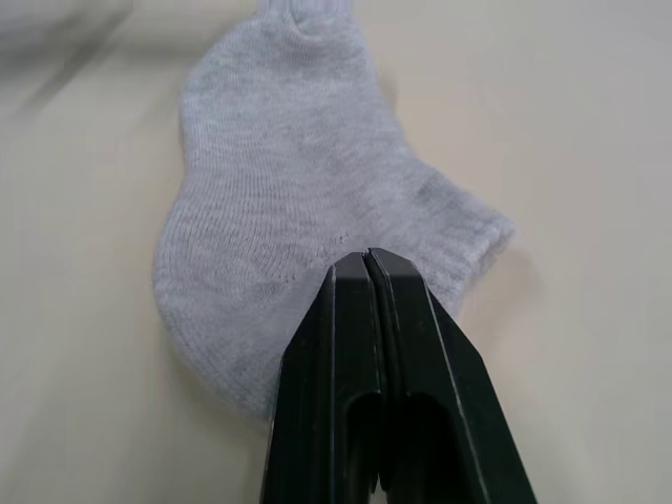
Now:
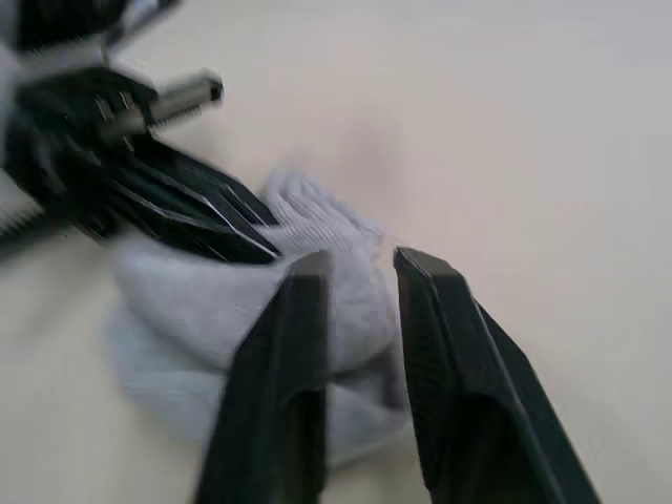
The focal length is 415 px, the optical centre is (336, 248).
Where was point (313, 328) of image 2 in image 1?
on the gripper
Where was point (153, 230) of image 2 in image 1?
moved
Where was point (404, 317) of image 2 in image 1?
on the gripper
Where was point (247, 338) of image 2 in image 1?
on the gripper
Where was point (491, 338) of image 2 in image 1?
on the gripper
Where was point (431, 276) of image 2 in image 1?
on the gripper
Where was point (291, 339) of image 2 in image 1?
on the gripper
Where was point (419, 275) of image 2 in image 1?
on the gripper
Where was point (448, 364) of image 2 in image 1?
on the gripper
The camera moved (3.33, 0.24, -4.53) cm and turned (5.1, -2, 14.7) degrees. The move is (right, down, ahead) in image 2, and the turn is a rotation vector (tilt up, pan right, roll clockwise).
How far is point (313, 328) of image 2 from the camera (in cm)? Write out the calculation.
In image 1: it moves with the camera, so can't triangulate
Estimated depth ≈ 6.7 cm
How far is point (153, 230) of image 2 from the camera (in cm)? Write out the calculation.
In image 1: it moved, so can't triangulate
Estimated depth ≈ 13.6 cm
